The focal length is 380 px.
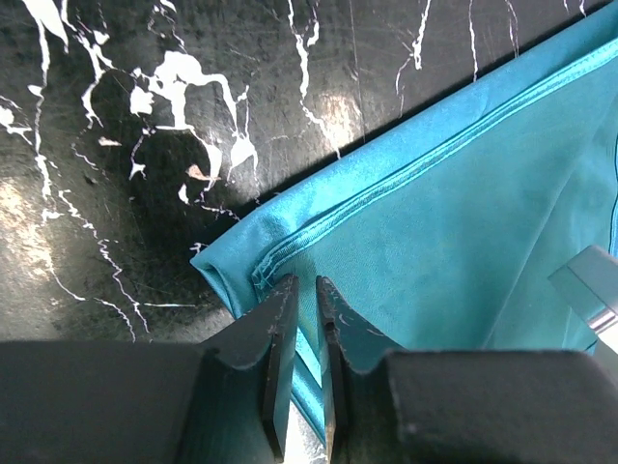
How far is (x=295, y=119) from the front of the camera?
13.3cm

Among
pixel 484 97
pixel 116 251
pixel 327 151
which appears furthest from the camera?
pixel 484 97

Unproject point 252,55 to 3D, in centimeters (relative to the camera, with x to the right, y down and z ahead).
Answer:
(-1.9, -5.8, 12.0)

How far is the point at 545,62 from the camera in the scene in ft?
0.558

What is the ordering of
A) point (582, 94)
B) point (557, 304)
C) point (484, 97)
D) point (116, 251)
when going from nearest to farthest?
point (116, 251) → point (484, 97) → point (582, 94) → point (557, 304)

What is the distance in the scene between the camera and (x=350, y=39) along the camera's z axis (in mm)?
132

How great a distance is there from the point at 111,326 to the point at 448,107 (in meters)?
0.154

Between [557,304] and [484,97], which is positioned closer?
[484,97]

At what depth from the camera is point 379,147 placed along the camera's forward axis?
14.7cm

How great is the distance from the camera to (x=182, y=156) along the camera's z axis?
12.1 cm

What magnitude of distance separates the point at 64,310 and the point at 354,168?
0.366 feet

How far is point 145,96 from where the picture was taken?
0.111m

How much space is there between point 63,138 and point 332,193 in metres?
0.089

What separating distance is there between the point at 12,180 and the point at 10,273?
0.028 meters

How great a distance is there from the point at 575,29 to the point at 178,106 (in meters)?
0.181

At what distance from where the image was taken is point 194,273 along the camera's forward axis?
135mm

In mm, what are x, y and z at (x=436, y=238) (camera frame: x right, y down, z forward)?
(61, 1, 180)

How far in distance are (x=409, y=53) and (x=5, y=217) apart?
0.479 feet

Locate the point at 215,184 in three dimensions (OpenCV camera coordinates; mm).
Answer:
(-32, -18, 129)

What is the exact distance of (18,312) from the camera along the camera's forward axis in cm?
11.5

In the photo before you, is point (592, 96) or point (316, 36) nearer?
point (316, 36)

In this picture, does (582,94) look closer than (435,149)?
No

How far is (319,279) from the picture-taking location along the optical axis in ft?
0.453
